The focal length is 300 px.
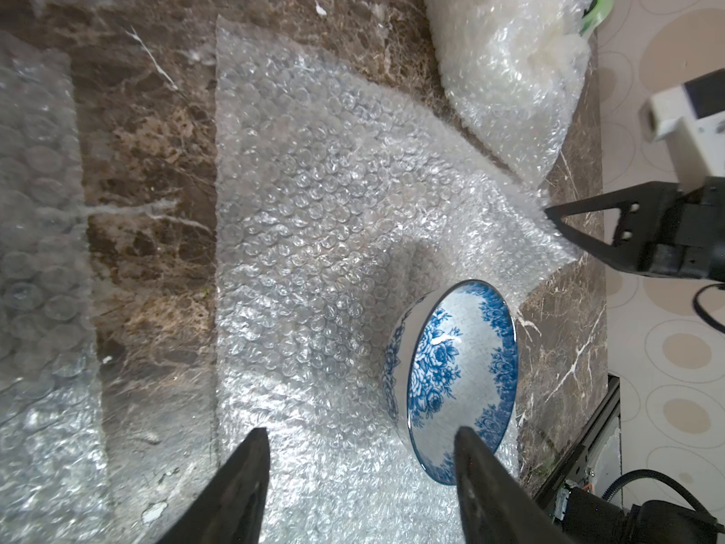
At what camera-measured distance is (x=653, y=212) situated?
23.6 cm

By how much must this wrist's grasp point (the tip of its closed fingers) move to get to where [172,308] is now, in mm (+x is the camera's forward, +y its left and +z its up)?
(45, 88, 34)

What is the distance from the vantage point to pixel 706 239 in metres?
0.21

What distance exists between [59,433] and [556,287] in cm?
47.8

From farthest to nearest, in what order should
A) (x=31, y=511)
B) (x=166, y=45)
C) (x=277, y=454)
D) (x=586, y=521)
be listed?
(x=586, y=521)
(x=277, y=454)
(x=166, y=45)
(x=31, y=511)

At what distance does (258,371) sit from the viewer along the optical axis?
0.17m

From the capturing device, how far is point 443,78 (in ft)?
0.78

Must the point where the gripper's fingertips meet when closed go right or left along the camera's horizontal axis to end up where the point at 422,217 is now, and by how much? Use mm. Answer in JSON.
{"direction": "right", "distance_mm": 49}

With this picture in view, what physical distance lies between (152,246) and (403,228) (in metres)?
0.16

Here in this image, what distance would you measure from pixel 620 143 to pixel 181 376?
72.4 cm

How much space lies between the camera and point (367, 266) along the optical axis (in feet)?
0.69

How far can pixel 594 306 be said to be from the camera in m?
0.50

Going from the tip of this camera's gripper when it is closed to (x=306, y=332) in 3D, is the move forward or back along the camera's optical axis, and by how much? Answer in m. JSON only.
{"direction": "forward", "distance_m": 0.088}

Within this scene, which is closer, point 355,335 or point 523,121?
point 355,335

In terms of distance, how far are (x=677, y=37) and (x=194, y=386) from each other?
0.76 m

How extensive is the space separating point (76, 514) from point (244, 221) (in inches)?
5.22

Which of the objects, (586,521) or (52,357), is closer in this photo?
(52,357)

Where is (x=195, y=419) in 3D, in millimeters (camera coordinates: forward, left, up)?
(147, 81, -67)

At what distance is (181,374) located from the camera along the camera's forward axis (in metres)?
0.14

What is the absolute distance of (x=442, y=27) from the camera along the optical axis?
21.5 centimetres

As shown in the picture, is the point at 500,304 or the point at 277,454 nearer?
the point at 277,454

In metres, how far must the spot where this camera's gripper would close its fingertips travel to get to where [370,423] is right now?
0.13

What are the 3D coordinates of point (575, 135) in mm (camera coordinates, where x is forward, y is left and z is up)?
(439, -305, 184)

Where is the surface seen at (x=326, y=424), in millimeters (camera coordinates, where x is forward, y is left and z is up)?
(192, 23, -90)

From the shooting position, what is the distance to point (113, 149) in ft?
0.41

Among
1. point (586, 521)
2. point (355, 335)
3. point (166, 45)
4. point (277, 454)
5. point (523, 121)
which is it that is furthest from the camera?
point (586, 521)

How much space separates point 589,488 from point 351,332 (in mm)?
518
